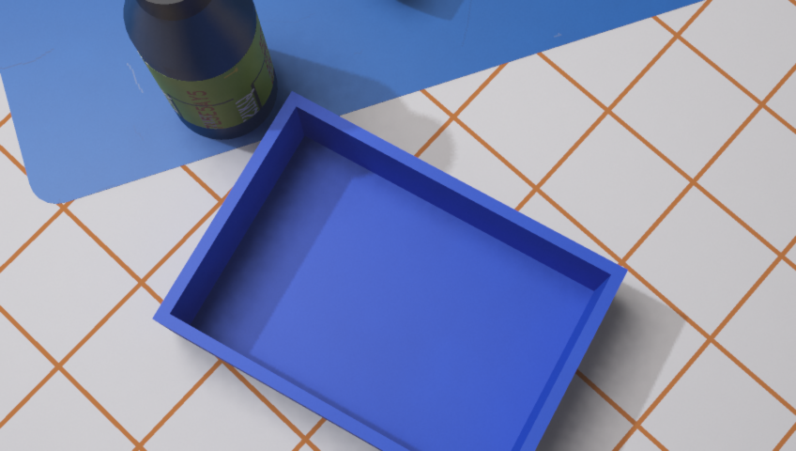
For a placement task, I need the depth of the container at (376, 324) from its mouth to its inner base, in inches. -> 1.5 in
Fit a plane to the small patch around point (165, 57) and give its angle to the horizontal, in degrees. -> 66°
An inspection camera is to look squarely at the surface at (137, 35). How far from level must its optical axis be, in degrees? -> 24°
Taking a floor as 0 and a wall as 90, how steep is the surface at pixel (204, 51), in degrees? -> 66°
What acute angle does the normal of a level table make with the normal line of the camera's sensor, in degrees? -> 13°
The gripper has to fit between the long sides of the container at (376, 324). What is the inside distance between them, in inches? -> 3.7 in
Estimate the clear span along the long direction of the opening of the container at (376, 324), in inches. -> 5.5 in
